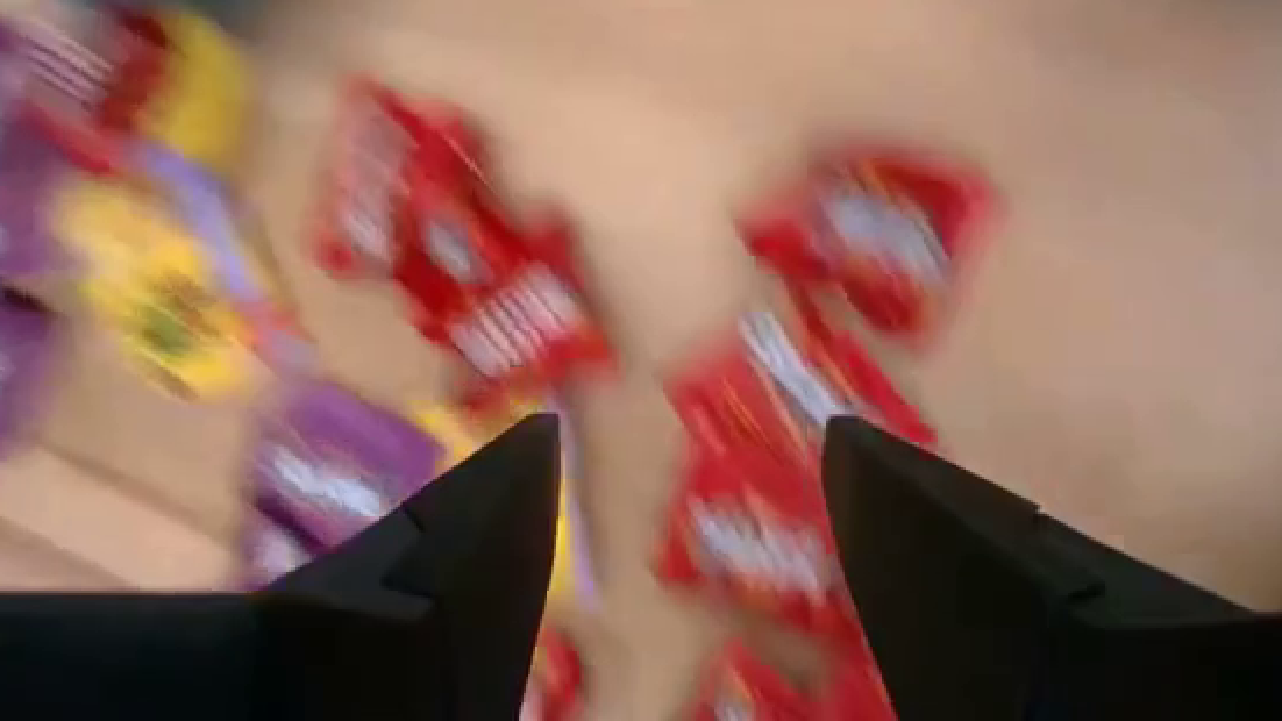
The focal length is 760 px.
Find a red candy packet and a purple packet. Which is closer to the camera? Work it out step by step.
Red candy packet: pixel (748, 538), depth ~ 28.2 cm
Purple packet: pixel (345, 457), depth ~ 31.6 cm
Depths: 28.2 < 31.6
Closer to the camera: red candy packet
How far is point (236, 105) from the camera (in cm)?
33.1
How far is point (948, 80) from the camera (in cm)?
27.5
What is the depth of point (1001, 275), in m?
0.27
